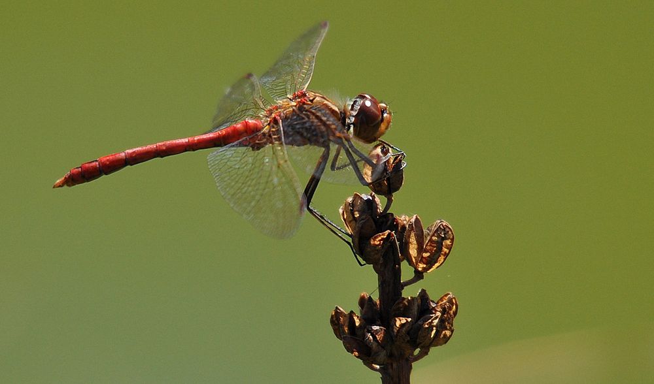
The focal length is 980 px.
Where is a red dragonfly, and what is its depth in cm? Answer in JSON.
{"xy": [273, 142], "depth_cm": 11.9}
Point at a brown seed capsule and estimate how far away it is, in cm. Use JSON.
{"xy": [427, 244], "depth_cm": 9.2}
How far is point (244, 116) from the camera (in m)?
0.126
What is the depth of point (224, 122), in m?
0.127
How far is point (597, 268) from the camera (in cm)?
13.6
